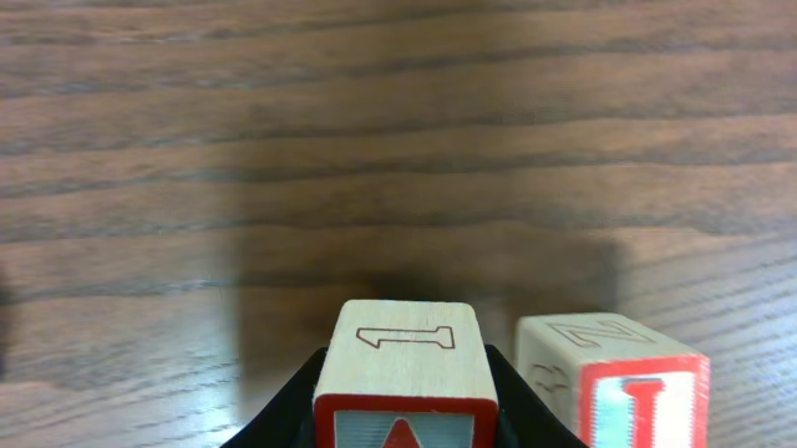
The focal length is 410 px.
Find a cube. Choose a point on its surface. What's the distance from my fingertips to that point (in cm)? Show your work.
Where the fingertips would meet: at (397, 367), depth ~ 9.5 cm
Cube: at (405, 390), depth ~ 6.5 cm
Ahead = object depth - fingertip depth = 6.5 - 9.5 = -3.0 cm
Right of the fingertips ~ 0.2 cm
Down from the fingertips ~ -0.7 cm
Total distance = sqrt(ahead**2 + right**2 + down**2) = sqrt((-3.0)**2 + 0.2**2 + (-0.7)**2) = 3.1 cm
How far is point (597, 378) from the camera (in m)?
0.081
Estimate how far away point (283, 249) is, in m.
0.101
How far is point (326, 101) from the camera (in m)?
0.100
